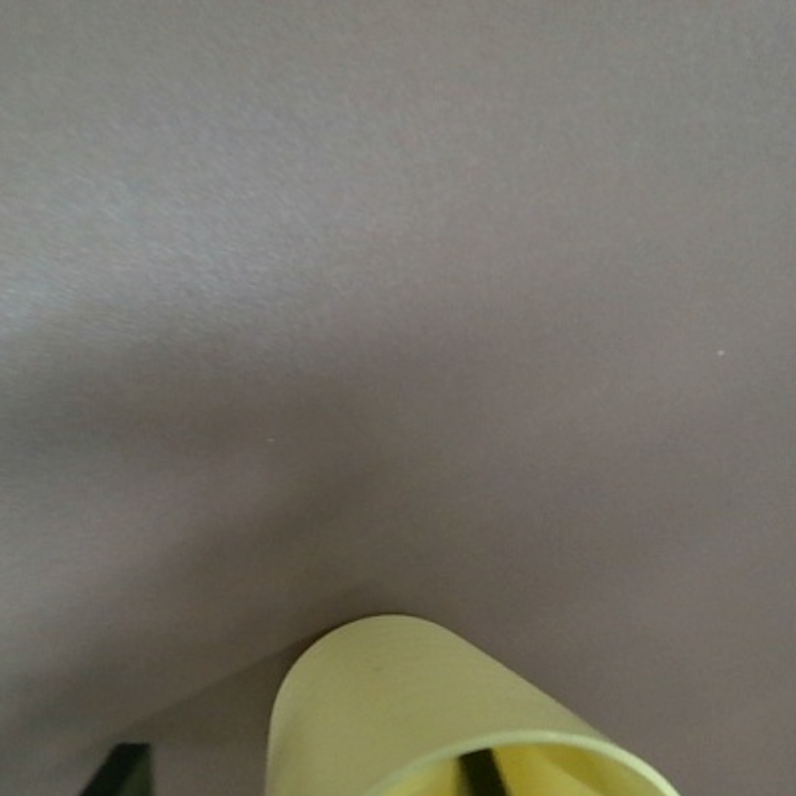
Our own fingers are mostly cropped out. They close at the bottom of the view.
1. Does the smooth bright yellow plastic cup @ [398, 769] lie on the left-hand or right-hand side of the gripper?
Looks like right.
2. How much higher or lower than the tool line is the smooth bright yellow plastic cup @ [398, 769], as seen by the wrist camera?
2.3 cm up in the tool frame.
